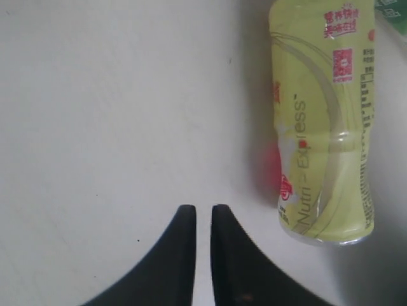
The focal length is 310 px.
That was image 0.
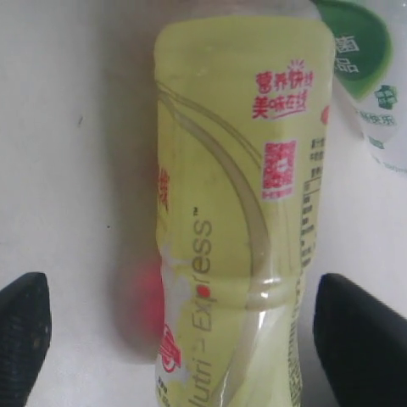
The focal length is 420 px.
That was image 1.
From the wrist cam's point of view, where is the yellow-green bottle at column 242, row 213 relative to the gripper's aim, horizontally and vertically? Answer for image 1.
Right 1.9 cm, then up 1.6 cm

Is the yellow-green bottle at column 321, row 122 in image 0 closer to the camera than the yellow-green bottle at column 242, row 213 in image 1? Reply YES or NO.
NO

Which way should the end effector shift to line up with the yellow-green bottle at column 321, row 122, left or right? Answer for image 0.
Right

